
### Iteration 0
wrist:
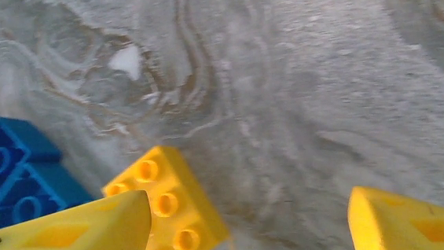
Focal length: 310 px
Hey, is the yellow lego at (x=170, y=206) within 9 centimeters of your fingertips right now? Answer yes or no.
yes

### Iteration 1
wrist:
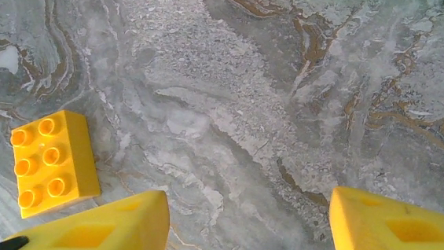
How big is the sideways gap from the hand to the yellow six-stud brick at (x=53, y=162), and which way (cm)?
left by 10.0 centimeters
